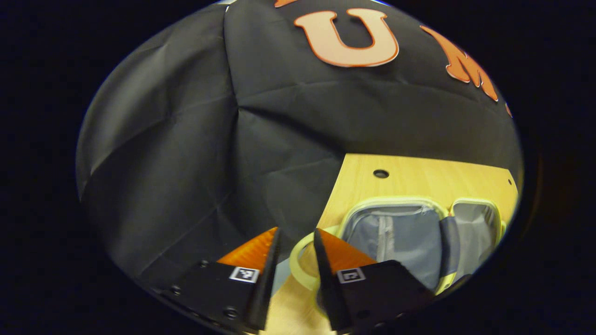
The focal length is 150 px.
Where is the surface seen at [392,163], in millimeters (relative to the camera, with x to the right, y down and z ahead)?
(386, -30, 519)

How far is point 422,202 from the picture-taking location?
24.8 centimetres

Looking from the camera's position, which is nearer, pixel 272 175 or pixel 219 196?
pixel 219 196

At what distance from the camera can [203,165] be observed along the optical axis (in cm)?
45.3

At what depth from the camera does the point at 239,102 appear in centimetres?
52.2

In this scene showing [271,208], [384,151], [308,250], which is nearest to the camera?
[308,250]

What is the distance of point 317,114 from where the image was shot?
526mm

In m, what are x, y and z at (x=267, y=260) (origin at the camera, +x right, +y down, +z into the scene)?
(-0.020, 0.068, 0.080)

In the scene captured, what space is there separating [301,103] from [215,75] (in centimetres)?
38.6

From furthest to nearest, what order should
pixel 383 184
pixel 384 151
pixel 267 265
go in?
1. pixel 384 151
2. pixel 383 184
3. pixel 267 265

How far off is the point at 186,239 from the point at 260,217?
1.220ft

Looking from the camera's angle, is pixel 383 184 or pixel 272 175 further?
pixel 272 175

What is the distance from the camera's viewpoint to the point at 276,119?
0.56 meters

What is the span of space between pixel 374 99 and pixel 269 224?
0.76 m

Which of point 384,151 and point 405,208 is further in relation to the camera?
point 384,151

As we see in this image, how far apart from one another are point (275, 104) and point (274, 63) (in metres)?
0.20

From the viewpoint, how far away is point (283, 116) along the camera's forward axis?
548mm

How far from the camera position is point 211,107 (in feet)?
1.44

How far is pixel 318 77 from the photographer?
42.5cm

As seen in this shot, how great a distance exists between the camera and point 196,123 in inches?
15.98

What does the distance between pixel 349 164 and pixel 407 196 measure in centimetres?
28.5

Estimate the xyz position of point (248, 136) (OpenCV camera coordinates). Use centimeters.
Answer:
(-19.8, -15.6, 56.7)

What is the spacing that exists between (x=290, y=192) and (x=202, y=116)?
0.52 meters
